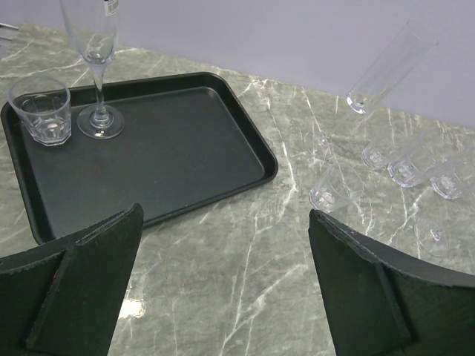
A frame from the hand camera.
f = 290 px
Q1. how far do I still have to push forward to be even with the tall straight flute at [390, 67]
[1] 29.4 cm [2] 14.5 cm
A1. 1

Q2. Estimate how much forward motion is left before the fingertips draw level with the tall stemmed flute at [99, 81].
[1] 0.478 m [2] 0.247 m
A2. 2

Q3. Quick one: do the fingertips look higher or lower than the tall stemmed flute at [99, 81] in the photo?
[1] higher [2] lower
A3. 2

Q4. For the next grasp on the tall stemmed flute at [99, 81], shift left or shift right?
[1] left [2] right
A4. 1

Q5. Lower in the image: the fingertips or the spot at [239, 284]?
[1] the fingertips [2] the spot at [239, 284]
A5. 2

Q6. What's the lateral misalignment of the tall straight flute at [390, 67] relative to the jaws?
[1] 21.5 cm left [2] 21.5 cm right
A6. 2

